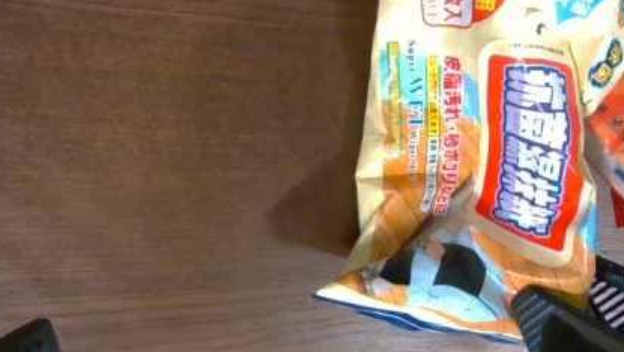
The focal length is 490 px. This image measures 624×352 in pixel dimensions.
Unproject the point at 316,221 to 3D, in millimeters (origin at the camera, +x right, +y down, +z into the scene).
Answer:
(2, 24, 259)

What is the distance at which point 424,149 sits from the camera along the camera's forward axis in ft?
0.74

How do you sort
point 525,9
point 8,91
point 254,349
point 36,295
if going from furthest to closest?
1. point 254,349
2. point 36,295
3. point 8,91
4. point 525,9

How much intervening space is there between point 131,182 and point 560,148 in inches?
7.53

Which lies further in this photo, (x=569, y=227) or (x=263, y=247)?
(x=263, y=247)

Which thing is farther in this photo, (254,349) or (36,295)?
(254,349)

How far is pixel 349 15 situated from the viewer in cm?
23.7

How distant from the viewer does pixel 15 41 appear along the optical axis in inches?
8.32

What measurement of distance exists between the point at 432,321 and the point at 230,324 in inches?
4.18

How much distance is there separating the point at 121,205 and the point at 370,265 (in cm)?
12.4

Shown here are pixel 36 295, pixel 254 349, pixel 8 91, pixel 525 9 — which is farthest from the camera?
pixel 254 349

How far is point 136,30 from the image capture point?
0.22m

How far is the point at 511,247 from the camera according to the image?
0.21 m

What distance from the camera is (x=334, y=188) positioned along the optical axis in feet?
0.84

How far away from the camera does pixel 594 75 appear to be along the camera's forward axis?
0.644 feet

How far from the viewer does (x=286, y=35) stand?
234mm

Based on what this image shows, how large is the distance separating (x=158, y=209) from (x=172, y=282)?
4.0 centimetres

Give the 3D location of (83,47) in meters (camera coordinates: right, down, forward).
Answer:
(-0.103, -0.058, 0.217)

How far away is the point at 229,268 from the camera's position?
0.839 ft

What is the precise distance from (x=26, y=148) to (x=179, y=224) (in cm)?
7.9

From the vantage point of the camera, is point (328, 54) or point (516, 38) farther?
point (328, 54)

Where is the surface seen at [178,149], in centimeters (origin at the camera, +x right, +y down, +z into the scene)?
(-6.5, -1.3, 23.6)

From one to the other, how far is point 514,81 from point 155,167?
0.17m
